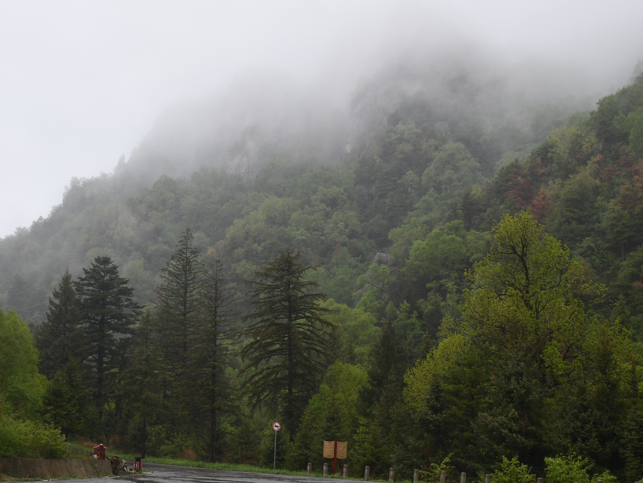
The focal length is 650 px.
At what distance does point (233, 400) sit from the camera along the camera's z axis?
5524 cm

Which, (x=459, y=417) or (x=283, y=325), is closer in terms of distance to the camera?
(x=459, y=417)

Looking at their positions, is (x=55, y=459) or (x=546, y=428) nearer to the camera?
(x=55, y=459)

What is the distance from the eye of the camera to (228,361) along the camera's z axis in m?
67.5

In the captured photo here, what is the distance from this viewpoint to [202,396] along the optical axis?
51.5 metres

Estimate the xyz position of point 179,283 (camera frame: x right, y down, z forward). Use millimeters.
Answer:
(-13292, 3966, 61040)

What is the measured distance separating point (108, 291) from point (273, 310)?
91.1 ft

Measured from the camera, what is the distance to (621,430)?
26.7 m

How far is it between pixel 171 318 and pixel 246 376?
44.5 ft

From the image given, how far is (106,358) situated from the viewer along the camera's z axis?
73083 mm

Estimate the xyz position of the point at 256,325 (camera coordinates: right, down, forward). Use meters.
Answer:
(-4.88, 6.29, 49.17)

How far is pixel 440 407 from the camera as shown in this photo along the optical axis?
35.8 meters

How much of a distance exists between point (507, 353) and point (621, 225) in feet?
173

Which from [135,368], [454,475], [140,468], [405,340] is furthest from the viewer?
[405,340]

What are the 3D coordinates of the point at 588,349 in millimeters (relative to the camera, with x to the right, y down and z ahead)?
(14102, 5729, 34979)

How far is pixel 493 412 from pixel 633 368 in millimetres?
9001

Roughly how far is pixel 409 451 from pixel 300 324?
15282 mm

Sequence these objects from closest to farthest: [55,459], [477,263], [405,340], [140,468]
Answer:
[55,459]
[140,468]
[477,263]
[405,340]

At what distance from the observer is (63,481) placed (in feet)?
64.4

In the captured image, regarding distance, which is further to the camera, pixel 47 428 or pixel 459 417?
pixel 459 417

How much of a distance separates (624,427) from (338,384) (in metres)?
33.9

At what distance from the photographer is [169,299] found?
65.1 metres

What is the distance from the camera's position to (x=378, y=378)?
53006mm
